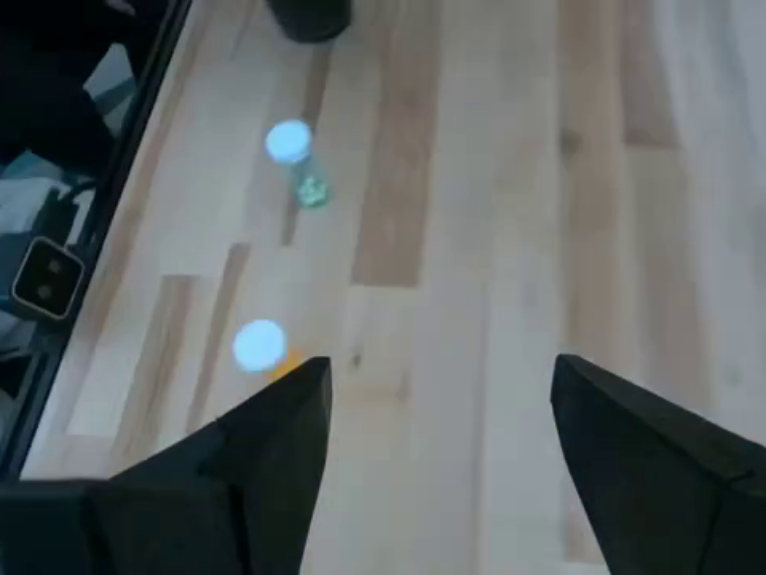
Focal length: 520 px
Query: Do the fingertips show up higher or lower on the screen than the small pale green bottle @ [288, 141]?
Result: The fingertips are lower in the 2D image.
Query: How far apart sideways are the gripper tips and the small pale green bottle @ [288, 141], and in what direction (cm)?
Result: Roughly 7.6 cm left.
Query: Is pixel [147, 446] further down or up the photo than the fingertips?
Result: In the photo, pixel [147, 446] appears further down.
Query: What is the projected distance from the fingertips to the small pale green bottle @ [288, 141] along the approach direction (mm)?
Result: Around 227 mm forward.
